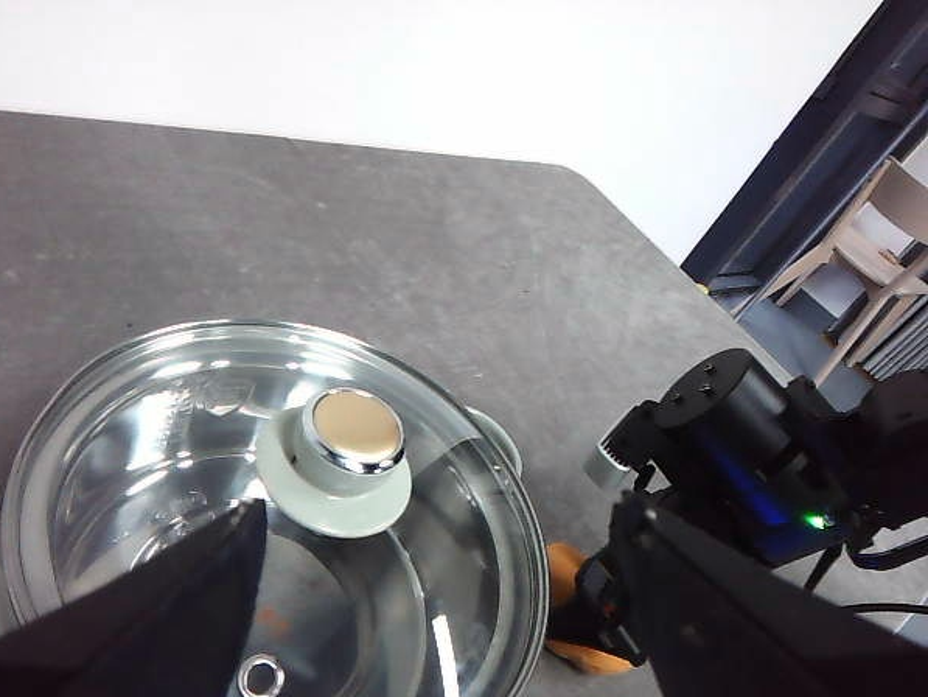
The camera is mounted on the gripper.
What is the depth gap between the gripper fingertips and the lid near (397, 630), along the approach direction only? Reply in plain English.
In the gripper's forward direction, the gap from the tips to the lid near (397, 630) measures 204 millimetres.

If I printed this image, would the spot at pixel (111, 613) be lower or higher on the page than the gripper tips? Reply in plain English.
The spot at pixel (111, 613) is lower in the image.

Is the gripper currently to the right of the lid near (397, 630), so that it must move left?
Yep.

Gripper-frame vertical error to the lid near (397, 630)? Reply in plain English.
The up/down offset of the lid near (397, 630) from the tool axis, in the tool frame, is 200 millimetres down.

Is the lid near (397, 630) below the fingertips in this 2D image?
Yep.

